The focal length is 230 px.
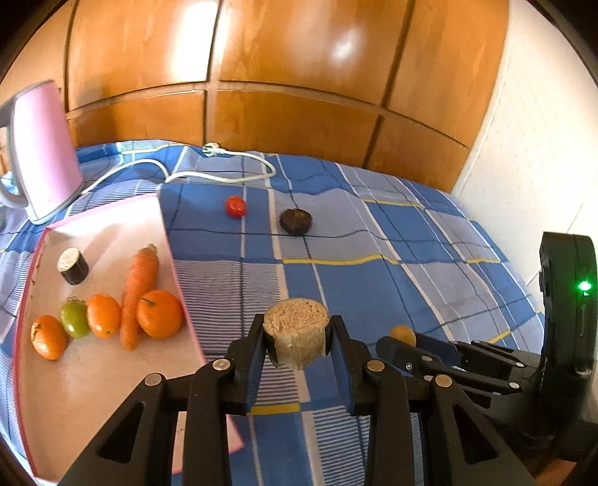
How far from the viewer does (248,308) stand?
0.199 m

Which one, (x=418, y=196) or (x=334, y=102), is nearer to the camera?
(x=334, y=102)

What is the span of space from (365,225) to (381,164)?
324 mm

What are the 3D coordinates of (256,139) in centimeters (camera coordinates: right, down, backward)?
(-8.7, -26.0, -44.0)

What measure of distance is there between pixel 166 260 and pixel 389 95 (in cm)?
55.1

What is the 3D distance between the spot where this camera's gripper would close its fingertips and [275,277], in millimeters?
108

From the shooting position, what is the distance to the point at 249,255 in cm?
25.0

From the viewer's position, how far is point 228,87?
1.144 feet

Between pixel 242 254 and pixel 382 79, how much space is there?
48.5 cm

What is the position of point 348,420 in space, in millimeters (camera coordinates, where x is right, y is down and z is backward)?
(38, 118, -137)

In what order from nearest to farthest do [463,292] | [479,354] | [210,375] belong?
[210,375] → [479,354] → [463,292]

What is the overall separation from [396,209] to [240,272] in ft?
1.040

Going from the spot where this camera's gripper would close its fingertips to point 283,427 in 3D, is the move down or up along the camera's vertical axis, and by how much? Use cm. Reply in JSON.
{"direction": "down", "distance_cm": 8.2}

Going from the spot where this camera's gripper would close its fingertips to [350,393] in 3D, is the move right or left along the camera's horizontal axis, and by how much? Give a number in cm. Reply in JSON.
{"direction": "right", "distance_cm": 1.8}

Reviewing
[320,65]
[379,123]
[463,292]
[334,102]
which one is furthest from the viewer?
[379,123]

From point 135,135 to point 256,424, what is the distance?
551 millimetres

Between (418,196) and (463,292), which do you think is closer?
(463,292)

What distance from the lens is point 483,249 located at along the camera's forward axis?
0.388 metres

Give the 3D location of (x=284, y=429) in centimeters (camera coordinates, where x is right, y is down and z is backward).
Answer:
(-0.9, 11.8, -12.9)

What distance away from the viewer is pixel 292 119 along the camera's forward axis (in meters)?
0.423

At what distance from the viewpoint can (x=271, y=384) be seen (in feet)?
0.502

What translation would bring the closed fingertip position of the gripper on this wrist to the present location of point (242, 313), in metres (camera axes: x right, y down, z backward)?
(-0.048, 0.012, -0.064)

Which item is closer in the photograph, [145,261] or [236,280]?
[145,261]

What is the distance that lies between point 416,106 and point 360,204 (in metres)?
0.348

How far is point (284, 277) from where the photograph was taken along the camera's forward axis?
23.7 cm

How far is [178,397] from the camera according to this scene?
6.2 cm

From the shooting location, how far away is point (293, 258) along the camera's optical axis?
260 millimetres
